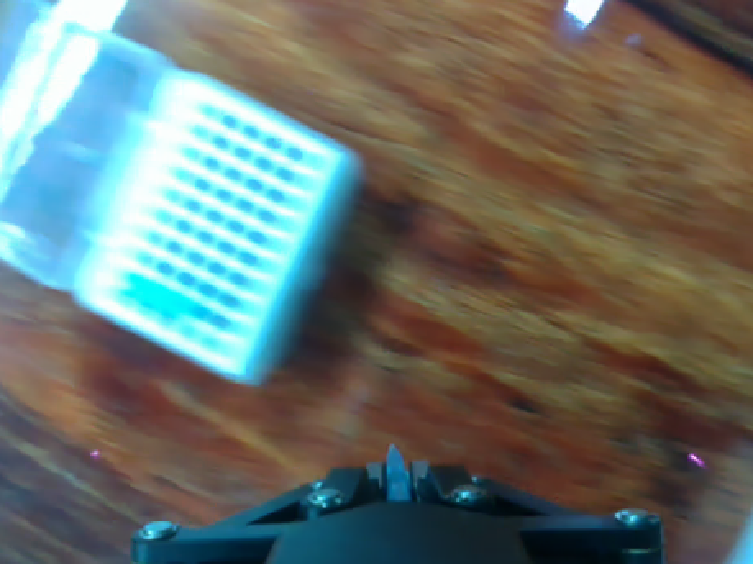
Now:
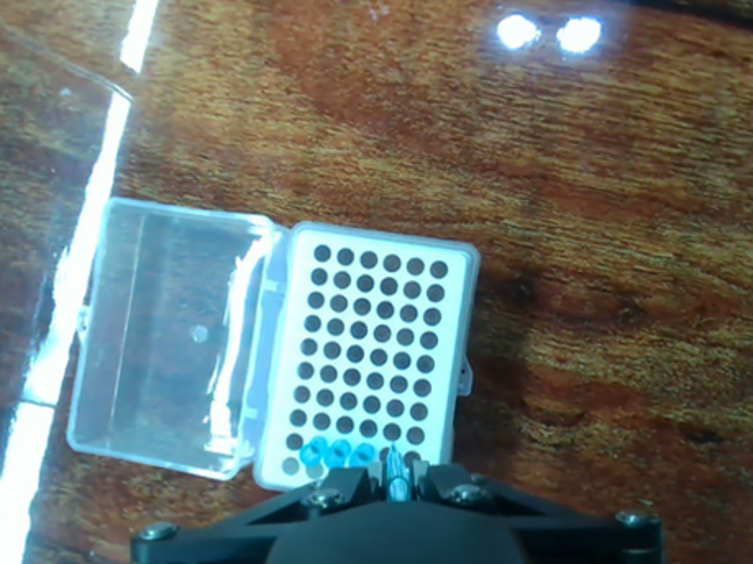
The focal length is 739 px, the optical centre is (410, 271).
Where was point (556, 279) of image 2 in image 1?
[433, 216]
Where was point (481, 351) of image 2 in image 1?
[342, 262]
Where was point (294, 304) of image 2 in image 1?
[166, 148]
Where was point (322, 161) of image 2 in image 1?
[249, 29]
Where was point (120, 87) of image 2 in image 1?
out of view
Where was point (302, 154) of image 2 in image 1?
[232, 16]
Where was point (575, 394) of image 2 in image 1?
[415, 326]
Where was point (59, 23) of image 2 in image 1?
out of view
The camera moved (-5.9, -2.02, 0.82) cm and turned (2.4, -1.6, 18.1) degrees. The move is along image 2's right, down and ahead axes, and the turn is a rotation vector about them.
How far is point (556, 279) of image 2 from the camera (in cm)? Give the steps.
Same point in image 1: (433, 216)
Lens distortion: small
With the camera's turn undone = (433, 216) rotated by (-2.4, 1.6, -18.1) degrees = (440, 239)
Disparity in x = 440 - 556 = -116 px
Pixels from centre = 440 - 410 = 30 px
Depth = (focal length * move right - pixels from centre * move ahead) / disparity = (739 * (-5.9) - 30 * 0.82) / (-116) = (-4360.1 - 24.6) / (-116) = -4384.7 / (-116) = 37.8 cm
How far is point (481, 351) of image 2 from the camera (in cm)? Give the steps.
Same point in image 1: (342, 262)
Lens distortion: small
With the camera's turn undone = (342, 262) rotated by (-2.4, 1.6, -18.1) degrees = (368, 311)
Disparity in x = 368 - 481 = -113 px
Pixels from centre = 368 - 410 = -42 px
Depth = (focal length * move right - pixels from centre * move ahead) / disparity = (739 * (-5.9) - (-42) * 0.82) / (-113) = (-4360.1 - (-34.44)) / (-113) = -4325.66 / (-113) = 38.3 cm
